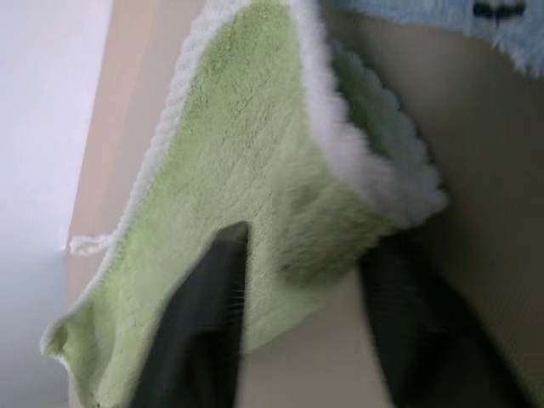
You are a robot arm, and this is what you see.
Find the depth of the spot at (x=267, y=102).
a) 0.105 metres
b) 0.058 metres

a) 0.105 metres

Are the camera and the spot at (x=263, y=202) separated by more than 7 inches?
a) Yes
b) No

b) No

